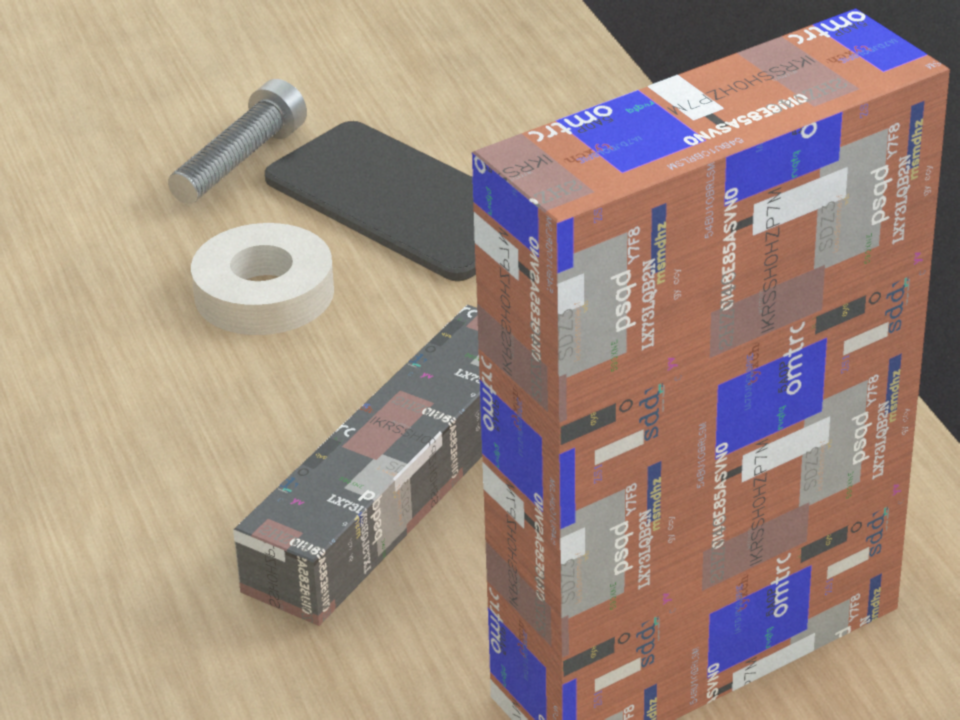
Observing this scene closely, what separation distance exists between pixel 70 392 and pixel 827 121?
1.552 ft

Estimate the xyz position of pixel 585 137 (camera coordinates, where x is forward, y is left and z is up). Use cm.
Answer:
(92.6, -3.8, 8.0)

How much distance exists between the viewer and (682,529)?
101.1cm

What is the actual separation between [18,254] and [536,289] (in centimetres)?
51.4

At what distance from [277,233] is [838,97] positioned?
1.497 ft

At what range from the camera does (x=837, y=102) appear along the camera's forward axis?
0.940 meters

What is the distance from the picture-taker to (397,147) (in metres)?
1.415

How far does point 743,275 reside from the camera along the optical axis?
95.3 cm

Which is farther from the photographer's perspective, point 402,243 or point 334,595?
point 402,243

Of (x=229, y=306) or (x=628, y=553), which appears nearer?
(x=628, y=553)

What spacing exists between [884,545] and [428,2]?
585 mm

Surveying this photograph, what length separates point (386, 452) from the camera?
1.158m

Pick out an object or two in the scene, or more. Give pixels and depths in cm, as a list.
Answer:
- box (367, 481): 114.3 cm

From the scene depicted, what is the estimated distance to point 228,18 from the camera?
1.548m

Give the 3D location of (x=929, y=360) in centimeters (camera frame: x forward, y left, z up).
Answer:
(205.1, -35.7, 0.0)

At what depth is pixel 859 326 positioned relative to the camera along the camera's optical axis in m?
1.007

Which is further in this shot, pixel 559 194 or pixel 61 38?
pixel 61 38

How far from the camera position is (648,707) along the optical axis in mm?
1059
